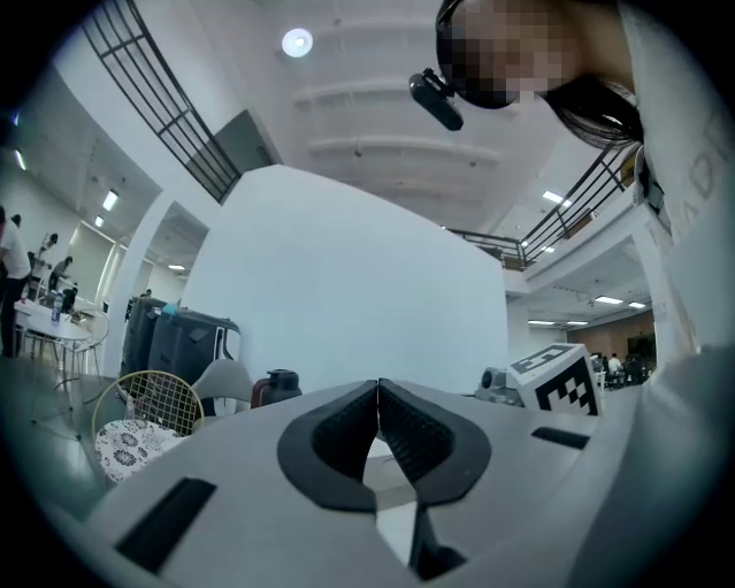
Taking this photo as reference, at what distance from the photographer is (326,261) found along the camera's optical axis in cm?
164.9

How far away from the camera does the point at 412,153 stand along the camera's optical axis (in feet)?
11.919

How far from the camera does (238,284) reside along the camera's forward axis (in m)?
1.616

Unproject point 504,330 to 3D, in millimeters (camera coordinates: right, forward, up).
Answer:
(1316, 1395, -357)

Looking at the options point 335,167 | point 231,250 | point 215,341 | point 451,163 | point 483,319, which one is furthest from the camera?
point 335,167

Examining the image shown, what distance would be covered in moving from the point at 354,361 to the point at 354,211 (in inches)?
61.71

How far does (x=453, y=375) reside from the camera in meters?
1.301

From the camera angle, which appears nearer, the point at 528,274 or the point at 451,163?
the point at 528,274

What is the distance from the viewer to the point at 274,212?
1.908 m

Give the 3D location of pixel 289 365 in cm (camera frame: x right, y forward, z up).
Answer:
(-66.8, 135.4, -60.8)

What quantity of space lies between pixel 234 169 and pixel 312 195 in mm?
1859

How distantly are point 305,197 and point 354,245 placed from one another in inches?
40.08

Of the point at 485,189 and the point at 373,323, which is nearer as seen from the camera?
the point at 373,323

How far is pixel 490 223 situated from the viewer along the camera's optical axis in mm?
5007

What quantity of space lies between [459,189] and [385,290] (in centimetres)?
477.0

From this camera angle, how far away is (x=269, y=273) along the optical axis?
5.370 feet

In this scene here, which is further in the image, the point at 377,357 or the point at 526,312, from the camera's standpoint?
the point at 526,312

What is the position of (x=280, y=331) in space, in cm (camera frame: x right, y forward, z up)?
(-78.2, 144.6, -33.9)

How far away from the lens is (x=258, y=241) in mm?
1779

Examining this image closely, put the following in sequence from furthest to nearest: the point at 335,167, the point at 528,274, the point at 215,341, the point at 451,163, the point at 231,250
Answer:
the point at 335,167 → the point at 451,163 → the point at 528,274 → the point at 231,250 → the point at 215,341

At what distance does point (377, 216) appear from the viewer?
5.930ft

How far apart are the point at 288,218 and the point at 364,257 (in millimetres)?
1075

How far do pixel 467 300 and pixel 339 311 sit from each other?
3.877ft
